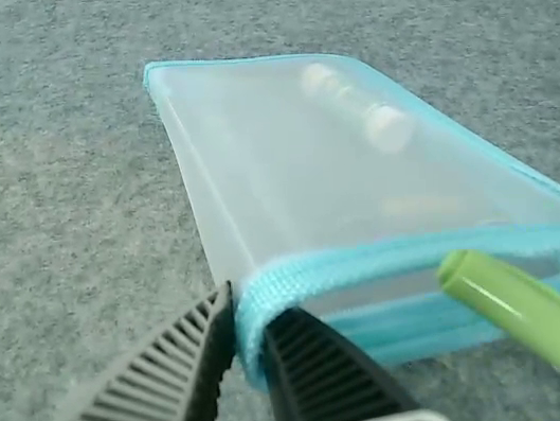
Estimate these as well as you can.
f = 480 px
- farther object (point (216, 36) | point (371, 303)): point (216, 36)
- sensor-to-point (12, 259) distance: 0.22 meters
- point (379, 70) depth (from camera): 0.29 meters
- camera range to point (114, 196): 0.24 meters
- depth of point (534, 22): 0.30 meters
